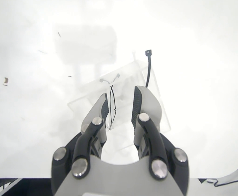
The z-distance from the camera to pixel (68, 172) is 2.5 in.
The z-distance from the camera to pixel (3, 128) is 6.4 in.
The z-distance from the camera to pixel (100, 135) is 3.4 in.
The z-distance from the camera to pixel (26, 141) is 7.0 in.
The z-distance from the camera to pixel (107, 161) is 8.6 in.
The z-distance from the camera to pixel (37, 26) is 4.3 in.
